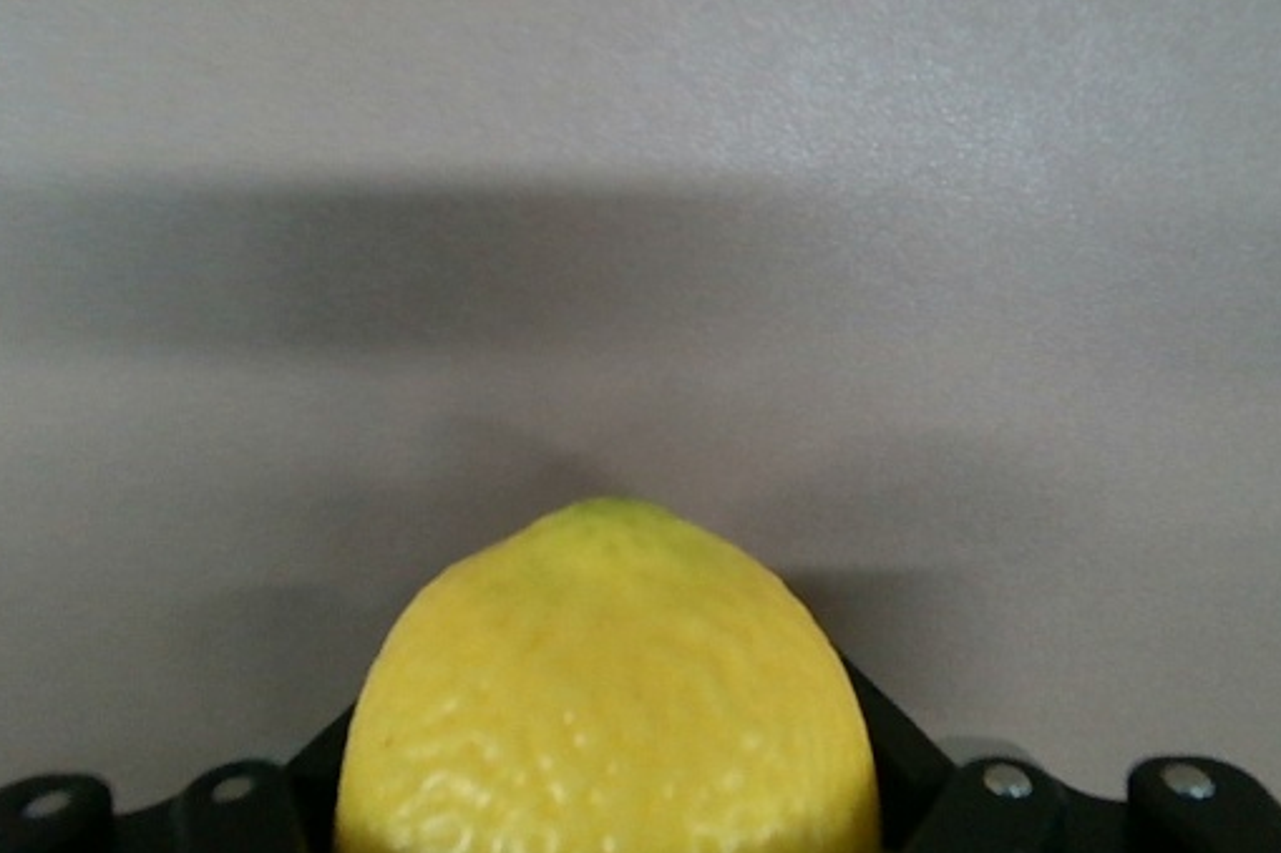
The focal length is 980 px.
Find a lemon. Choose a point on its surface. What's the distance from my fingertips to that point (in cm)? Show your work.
Where the fingertips would meet: pixel (634, 663), depth: about 16.4 cm
Lemon: pixel (605, 718), depth: about 9.6 cm
Ahead = object depth - fingertip depth = 9.6 - 16.4 = -6.8 cm
Right of the fingertips: about 0.2 cm
Down from the fingertips: about -1.9 cm
Straight-line distance = sqrt(ahead^2 + right^2 + down^2) = sqrt((-6.8)^2 + 0.2^2 + (-1.9)^2) = 7.1 cm
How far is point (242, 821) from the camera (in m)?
0.097
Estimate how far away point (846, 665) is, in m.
0.133
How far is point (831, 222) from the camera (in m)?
0.154
